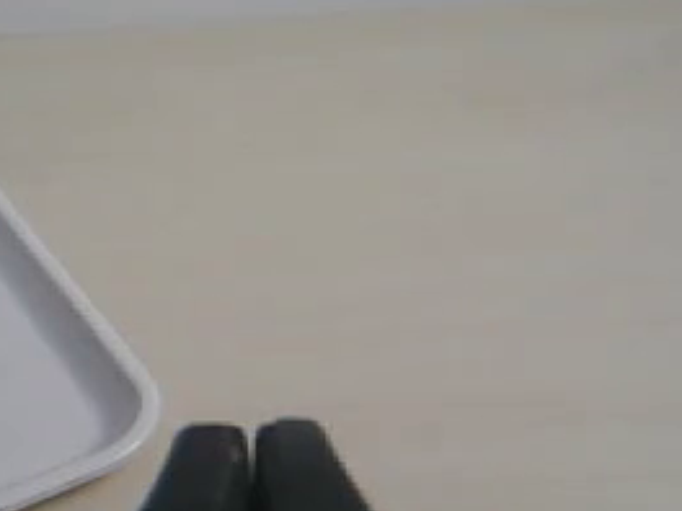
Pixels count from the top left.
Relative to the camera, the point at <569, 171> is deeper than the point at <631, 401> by 13 cm.
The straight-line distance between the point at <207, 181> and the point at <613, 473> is 22 cm.
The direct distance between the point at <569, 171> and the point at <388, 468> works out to 21 cm.
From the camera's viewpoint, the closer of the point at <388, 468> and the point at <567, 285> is the point at <388, 468>.
